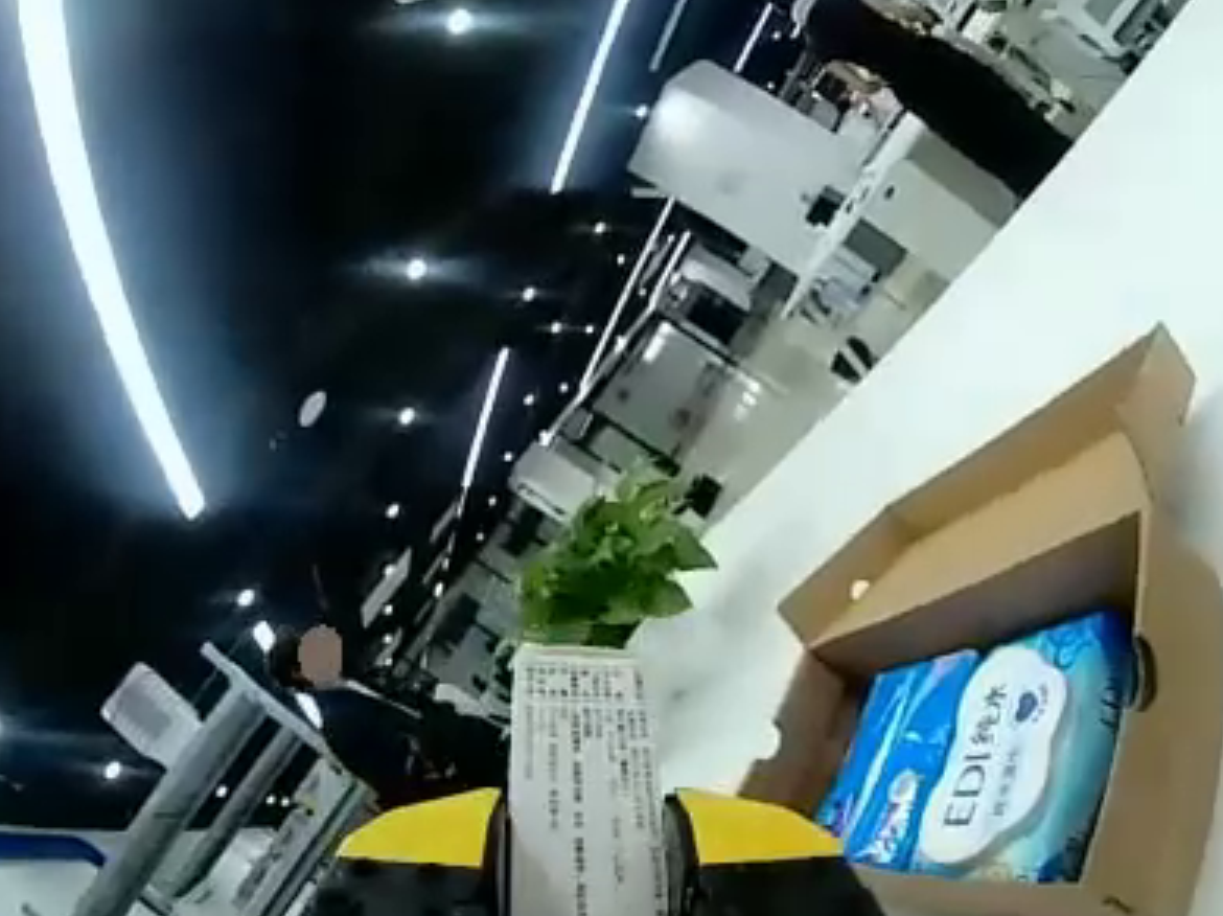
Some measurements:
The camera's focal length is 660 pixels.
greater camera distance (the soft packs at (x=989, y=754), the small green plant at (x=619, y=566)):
small green plant
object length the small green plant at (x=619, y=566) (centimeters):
29.9
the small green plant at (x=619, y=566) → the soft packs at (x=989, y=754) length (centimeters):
67.0
